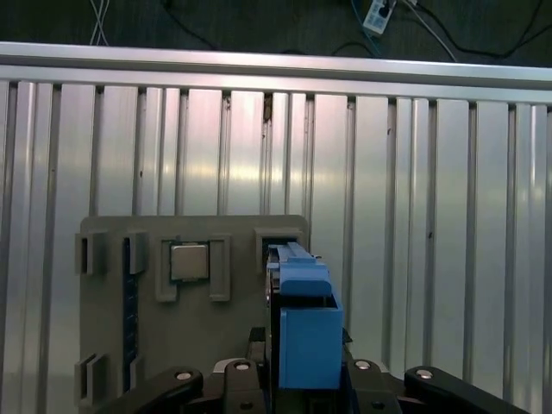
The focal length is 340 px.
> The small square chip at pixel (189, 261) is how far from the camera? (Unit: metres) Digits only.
0.302
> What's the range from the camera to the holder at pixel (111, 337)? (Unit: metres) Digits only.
0.307
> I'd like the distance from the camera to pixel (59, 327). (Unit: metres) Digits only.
0.314
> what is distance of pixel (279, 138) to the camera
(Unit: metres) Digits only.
0.326
